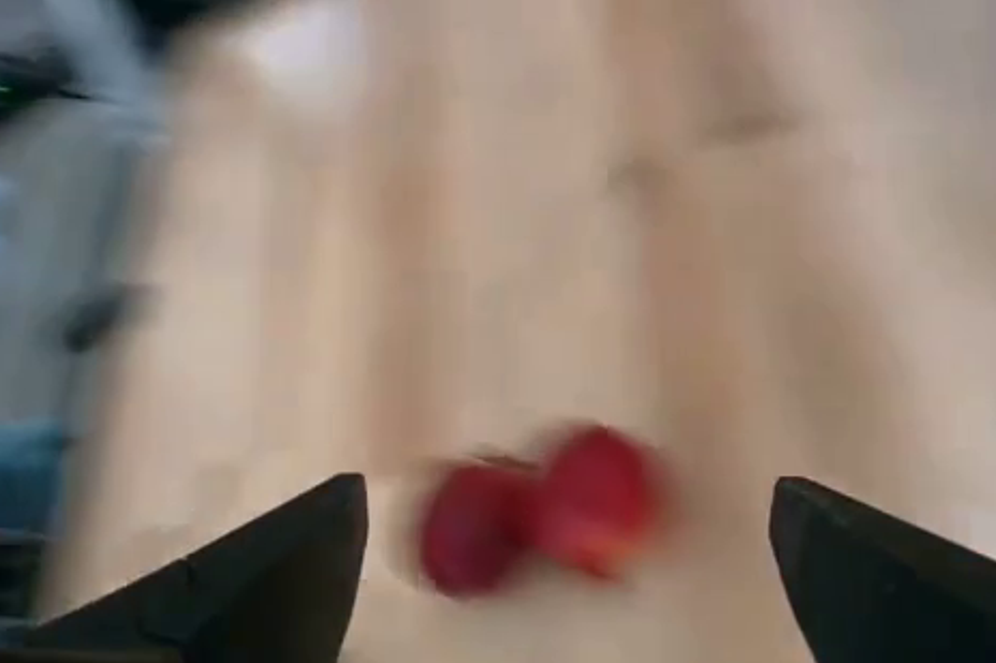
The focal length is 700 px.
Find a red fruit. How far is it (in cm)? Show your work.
Location: (593, 520)
Opposite edges: (573, 564), (623, 436)
Span in pixels = √((623 − 573)² + (564 − 436)²) = 137 px
Physical span ≈ 4.3 cm
Depth = focal length × physical span ÷ span in pixels = 700 × 4.3 ÷ 137 = 22.0 cm
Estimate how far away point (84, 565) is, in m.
0.36
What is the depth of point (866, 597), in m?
0.08
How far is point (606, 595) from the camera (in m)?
0.24
